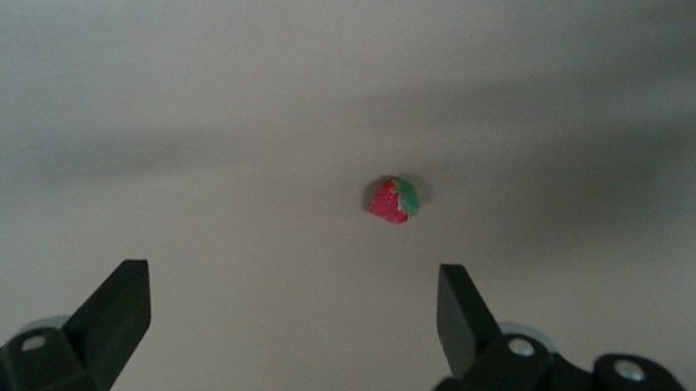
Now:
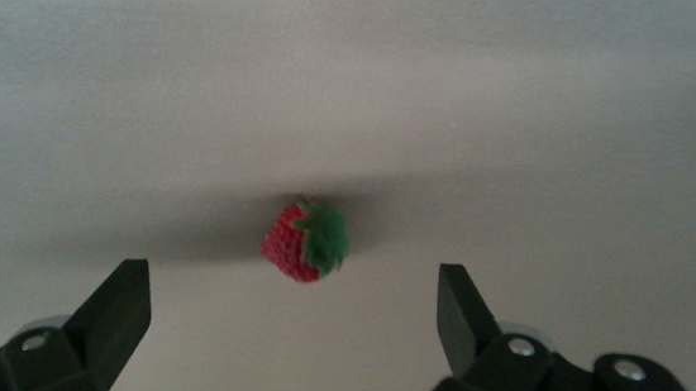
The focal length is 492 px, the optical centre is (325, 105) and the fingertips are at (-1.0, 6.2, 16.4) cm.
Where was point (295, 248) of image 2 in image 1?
[395, 203]
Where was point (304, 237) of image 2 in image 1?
[398, 196]
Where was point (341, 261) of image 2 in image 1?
[417, 210]
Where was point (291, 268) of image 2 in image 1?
[393, 215]
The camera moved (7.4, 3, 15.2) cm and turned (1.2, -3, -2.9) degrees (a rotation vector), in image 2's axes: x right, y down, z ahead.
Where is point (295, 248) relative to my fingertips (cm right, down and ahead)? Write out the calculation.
Same point in image 1: (395, 203)
Lens distortion: small
Without the rotation = (395, 203) rotated by (-1.2, 3, 2.9) degrees = (416, 219)
Parallax in x = 416 - 295 = 121 px
Pixels from centre = 416 - 325 = 91 px
Depth = (focal length * move right - pixels from centre * move ahead) / parallax = (492 * 7.4 - 91 * 15.2) / 121 = (3640.8 - 1383.2) / 121 = 2257.6 / 121 = 18.7 cm
Right of the camera = (x - centre x) * depth / focal length = (295 - 325) * 18.7 / 492 = -1.1 cm
Down from the camera = (y - centre y) * depth / focal length = (248 - 105) * 18.7 / 492 = 5.4 cm
From the fingertips = (right, down, depth) - fingertips = (-1.1, 5.4, 18.7) - (-1.0, 6.2, 16.4) = (-0.1, -0.8, 2.3) cm
Would closing now pinch that exact spot? no
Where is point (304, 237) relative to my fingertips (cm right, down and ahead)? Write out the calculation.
Same point in image 1: (398, 196)
Lens distortion: small
Without the rotation = (398, 196) rotated by (-1.2, 3, 2.9) degrees = (420, 212)
Parallax in x = 420 - 304 = 116 px
Pixels from centre = 420 - 325 = 95 px
Depth = (focal length * move right - pixels from centre * move ahead) / parallax = (492 * 7.4 - 95 * 15.2) / 116 = (3640.8 - 1444) / 116 = 2196.8 / 116 = 18.9 cm
Right of the camera = (x - centre x) * depth / focal length = (304 - 325) * 18.9 / 492 = -0.8 cm
Down from the camera = (y - centre y) * depth / focal length = (237 - 105) * 18.9 / 492 = 5.1 cm
From the fingertips = (right, down, depth) - fingertips = (-0.8, 5.1, 18.9) - (-1.0, 6.2, 16.4) = (0.2, -1.1, 2.5) cm
Would closing now pinch that exact spot? no
